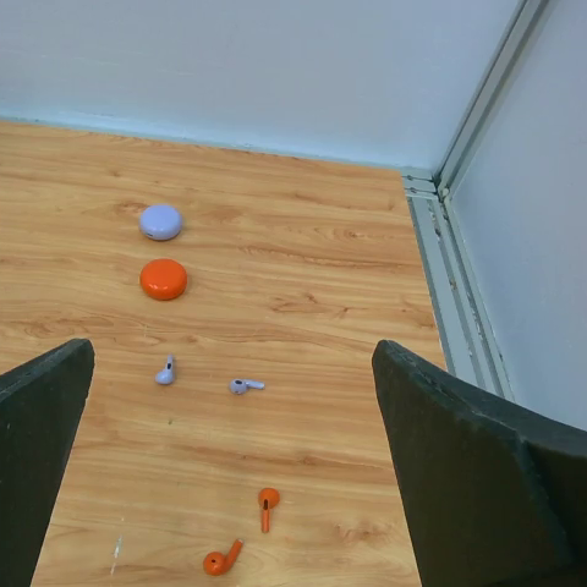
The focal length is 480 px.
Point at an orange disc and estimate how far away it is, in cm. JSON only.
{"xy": [164, 278], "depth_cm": 49.6}
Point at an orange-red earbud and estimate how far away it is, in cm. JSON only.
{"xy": [219, 563], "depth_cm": 34.3}
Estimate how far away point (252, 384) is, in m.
0.44
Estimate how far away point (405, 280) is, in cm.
56.0
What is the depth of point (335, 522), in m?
0.38
